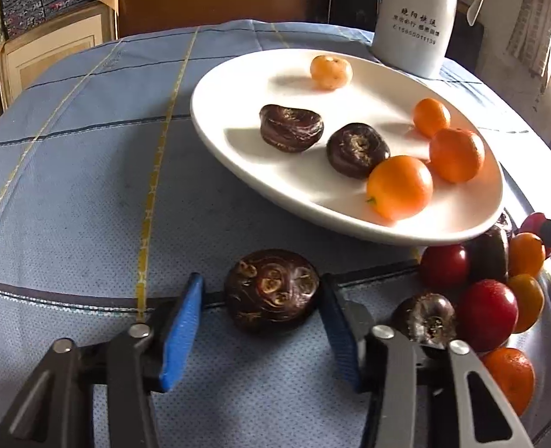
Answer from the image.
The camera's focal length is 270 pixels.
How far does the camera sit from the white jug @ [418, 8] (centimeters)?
Around 28.0 cm.
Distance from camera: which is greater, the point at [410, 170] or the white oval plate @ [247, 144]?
My answer is the white oval plate @ [247, 144].
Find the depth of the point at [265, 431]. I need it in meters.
The camera is 0.088 m from the point at [265, 431].
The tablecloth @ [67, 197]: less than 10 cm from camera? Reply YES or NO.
NO.
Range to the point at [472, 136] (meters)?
Roughly 0.152 m from the viewpoint.
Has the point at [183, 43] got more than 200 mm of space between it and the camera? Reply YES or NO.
YES.
